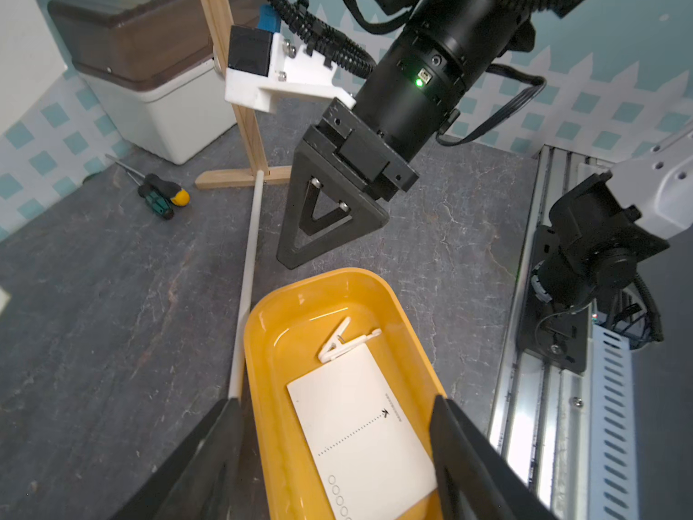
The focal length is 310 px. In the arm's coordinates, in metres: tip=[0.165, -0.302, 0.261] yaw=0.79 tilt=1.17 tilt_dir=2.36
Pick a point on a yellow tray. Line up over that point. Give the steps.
Yellow tray: pixel (299, 314)
Going straight down, the gripper lands at: (336, 485)
Gap right in the image ~ -0.042 m
Gap up in the image ~ 0.153 m
Image right, in the arm's axes = (cos(yaw), sin(yaw)) = (cos(0.79), sin(0.79)) = (0.704, 0.710)
Image up, in the arm's axes = (-sin(yaw), cos(yaw)) = (-0.710, 0.704)
Move = gap right * image right + gap up * image up = -0.042 * (0.704, 0.710) + 0.153 * (-0.710, 0.704) = (-0.138, 0.078) m
Target = tip + move = (0.165, -0.302) + (-0.138, 0.078) = (0.027, -0.224) m
Length of the move = sqrt((-0.138)**2 + 0.078**2) = 0.159 m
Lined up before the move (within 0.02 m)? 0.159 >= 0.02, so no
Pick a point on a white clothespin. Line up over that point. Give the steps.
White clothespin: pixel (335, 346)
Going straight down, the gripper lands at: (336, 485)
Gap right in the image ~ 0.001 m
Gap up in the image ~ 0.122 m
Image right, in the arm's axes = (cos(yaw), sin(yaw)) = (cos(0.79), sin(0.79)) = (0.704, 0.710)
Image up, in the arm's axes = (-sin(yaw), cos(yaw)) = (-0.710, 0.704)
Move = gap right * image right + gap up * image up = 0.001 * (0.704, 0.710) + 0.122 * (-0.710, 0.704) = (-0.086, 0.087) m
Target = tip + move = (0.165, -0.302) + (-0.086, 0.087) = (0.079, -0.215) m
Length of the move = sqrt((-0.086)**2 + 0.087**2) = 0.122 m
Lined up before the move (within 0.02 m)? 0.122 >= 0.02, so no
